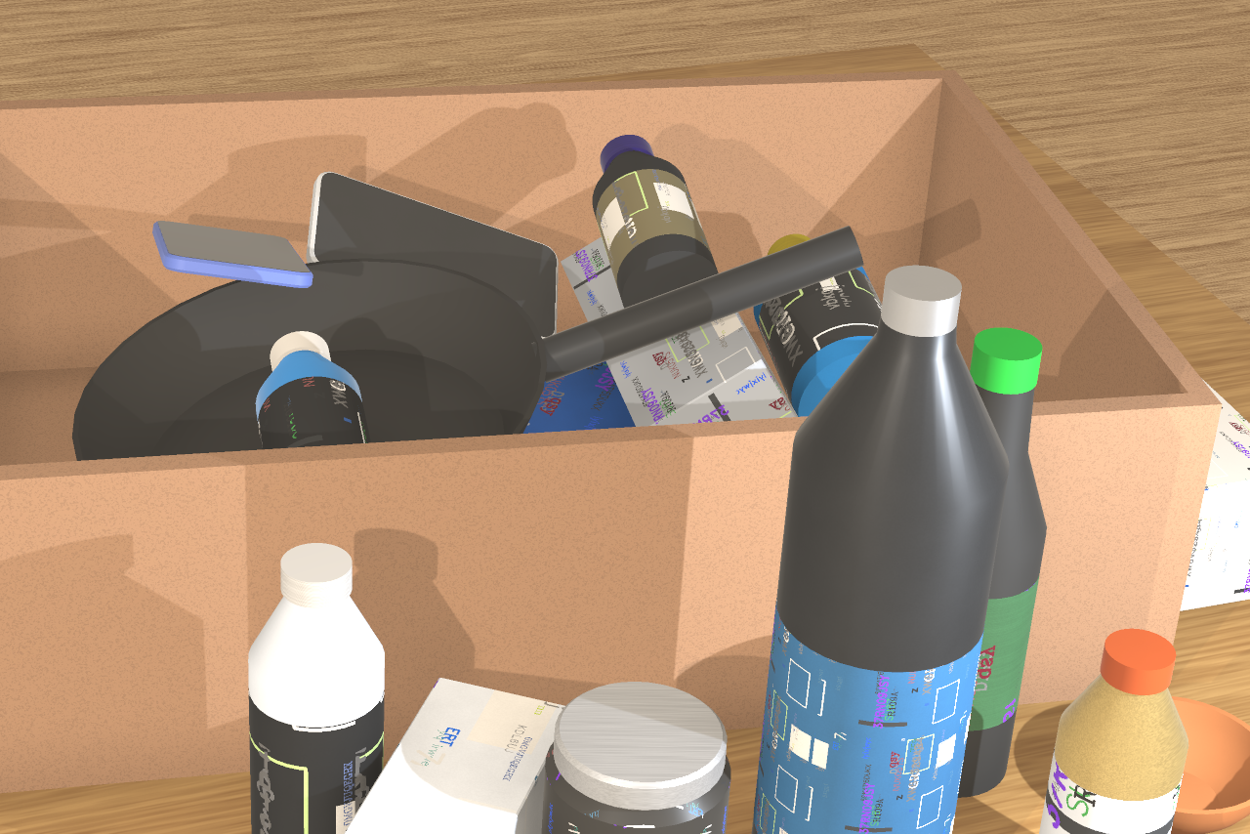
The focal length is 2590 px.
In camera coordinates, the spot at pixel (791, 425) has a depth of 1.19 m.
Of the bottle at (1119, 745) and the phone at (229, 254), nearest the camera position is the bottle.
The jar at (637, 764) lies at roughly 1.08 m from the camera.
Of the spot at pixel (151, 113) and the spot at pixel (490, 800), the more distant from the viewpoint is the spot at pixel (151, 113).
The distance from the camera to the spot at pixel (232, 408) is 1.37 m.
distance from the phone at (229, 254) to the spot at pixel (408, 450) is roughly 0.24 m
